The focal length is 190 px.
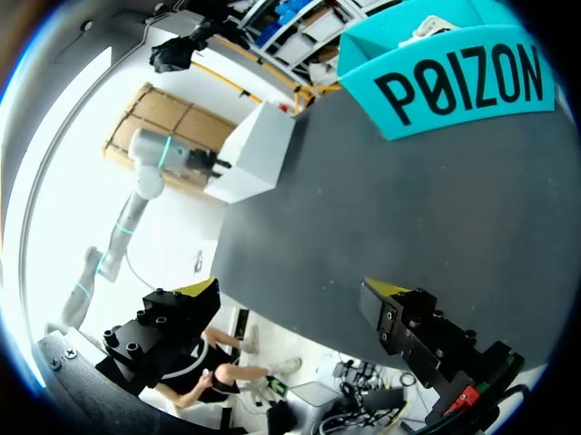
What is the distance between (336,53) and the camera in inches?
63.38

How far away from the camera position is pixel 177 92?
56.86 inches

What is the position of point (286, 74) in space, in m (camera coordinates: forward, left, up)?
(2.035, 0.054, 1.830)

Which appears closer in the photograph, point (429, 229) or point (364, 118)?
point (429, 229)

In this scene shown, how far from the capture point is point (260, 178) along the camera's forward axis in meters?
0.546

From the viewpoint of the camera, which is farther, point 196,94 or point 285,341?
point 196,94

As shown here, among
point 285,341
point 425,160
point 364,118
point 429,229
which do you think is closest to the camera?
point 429,229

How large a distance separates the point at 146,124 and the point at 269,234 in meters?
1.605

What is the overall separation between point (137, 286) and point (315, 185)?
5.325ft

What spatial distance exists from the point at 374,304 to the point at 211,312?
92 millimetres

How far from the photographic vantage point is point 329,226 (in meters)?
0.353

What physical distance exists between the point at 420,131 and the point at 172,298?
1.233 feet

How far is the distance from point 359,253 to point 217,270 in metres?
0.609

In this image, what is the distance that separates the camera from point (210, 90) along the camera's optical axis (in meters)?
1.667

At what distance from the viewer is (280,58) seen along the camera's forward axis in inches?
71.01

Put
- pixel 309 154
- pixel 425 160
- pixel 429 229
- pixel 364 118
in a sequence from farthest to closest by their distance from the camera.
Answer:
pixel 309 154 > pixel 364 118 > pixel 425 160 > pixel 429 229

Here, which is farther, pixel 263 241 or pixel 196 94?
pixel 196 94

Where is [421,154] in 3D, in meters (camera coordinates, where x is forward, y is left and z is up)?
(0.245, -0.210, 0.096)

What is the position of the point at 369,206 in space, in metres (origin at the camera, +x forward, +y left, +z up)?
(0.298, -0.130, 0.014)

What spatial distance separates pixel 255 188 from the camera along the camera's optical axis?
615 mm

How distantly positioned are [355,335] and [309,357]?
1110 millimetres

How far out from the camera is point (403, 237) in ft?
0.764

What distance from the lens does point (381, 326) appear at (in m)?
0.077
